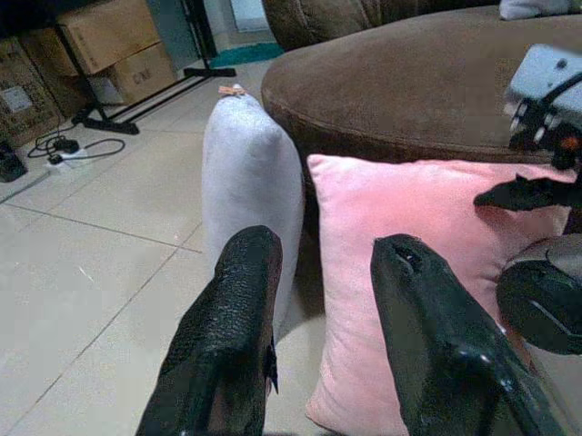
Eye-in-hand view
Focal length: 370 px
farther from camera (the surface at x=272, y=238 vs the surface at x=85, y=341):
the surface at x=85, y=341
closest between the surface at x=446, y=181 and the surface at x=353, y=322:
the surface at x=446, y=181
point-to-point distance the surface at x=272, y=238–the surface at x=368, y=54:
53.5 cm
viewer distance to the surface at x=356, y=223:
44.6 cm
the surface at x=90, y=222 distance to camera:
112.5 cm
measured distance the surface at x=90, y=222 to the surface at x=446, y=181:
107.3 cm
